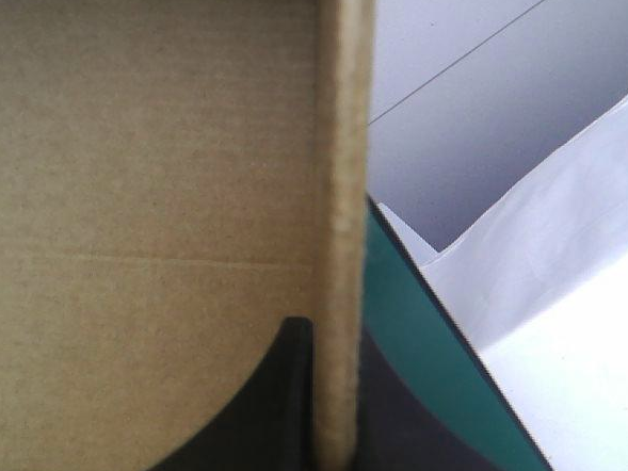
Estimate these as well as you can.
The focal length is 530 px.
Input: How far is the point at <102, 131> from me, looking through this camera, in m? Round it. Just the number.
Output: 0.16
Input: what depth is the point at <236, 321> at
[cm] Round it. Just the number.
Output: 17
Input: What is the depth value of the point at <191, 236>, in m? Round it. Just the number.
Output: 0.17
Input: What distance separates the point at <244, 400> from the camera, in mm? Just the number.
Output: 85
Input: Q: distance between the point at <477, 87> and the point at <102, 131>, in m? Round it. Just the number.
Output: 0.39
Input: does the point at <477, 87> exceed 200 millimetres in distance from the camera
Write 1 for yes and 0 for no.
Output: 1
